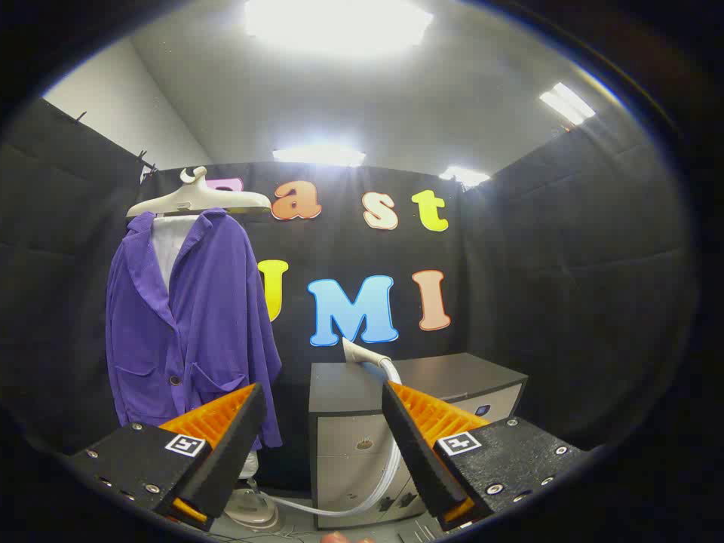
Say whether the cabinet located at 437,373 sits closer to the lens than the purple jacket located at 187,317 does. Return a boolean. False
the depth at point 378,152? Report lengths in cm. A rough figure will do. That's 332cm.
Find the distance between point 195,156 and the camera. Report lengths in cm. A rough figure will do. Point 195,156 sits about 250cm away.
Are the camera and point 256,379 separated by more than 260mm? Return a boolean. True
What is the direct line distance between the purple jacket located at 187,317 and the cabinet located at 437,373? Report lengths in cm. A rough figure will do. Around 58cm, point to point.
